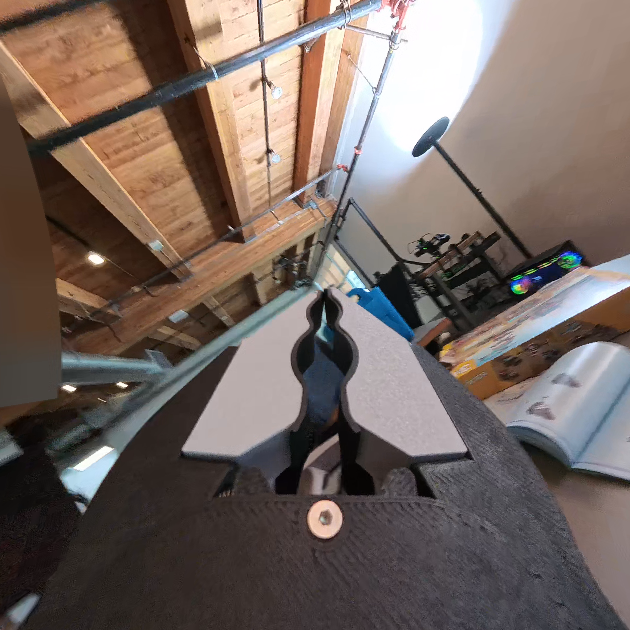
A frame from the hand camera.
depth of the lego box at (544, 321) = 0.39 m
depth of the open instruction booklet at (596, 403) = 0.24 m
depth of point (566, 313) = 0.37 m
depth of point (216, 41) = 2.15 m
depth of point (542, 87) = 2.09 m
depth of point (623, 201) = 2.06 m
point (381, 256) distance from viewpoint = 4.92 m
